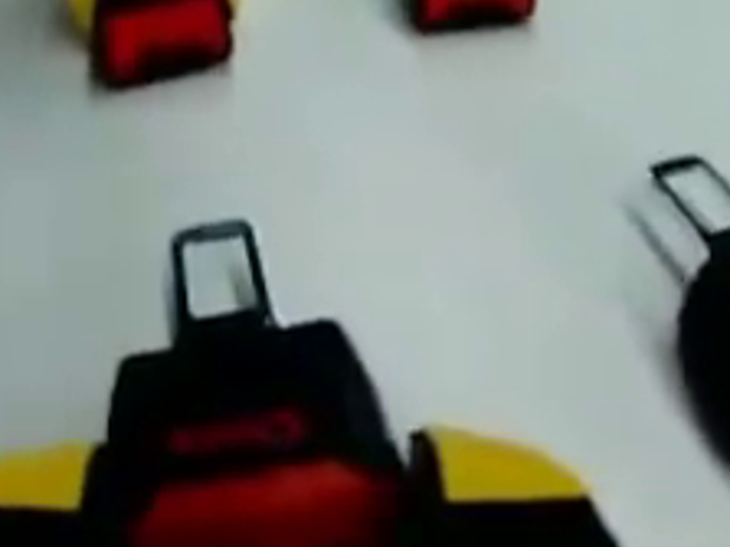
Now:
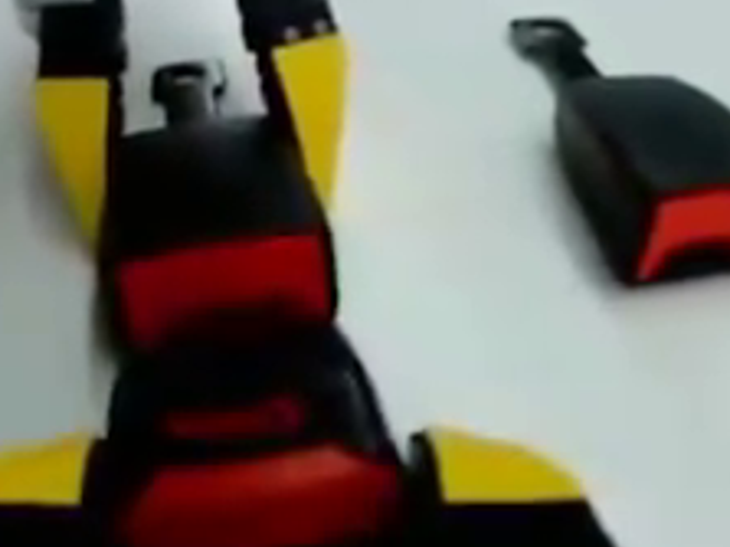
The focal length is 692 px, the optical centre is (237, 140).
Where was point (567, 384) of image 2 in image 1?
[378, 78]
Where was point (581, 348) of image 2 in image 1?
[390, 63]
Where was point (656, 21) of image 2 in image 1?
out of view
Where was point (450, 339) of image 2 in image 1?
[307, 63]
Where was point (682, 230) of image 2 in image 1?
out of view
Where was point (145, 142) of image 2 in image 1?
out of view
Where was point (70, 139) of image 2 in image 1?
out of view
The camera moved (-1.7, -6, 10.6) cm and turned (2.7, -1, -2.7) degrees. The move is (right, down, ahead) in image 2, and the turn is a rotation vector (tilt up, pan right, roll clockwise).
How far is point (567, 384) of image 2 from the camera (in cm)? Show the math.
Match in image 1: (378, 78)
Lens distortion: too large to triangulate
Estimated depth: about 12.9 cm
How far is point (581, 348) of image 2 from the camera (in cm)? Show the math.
Match in image 1: (390, 63)
Lens distortion: too large to triangulate
Estimated depth: about 13.6 cm
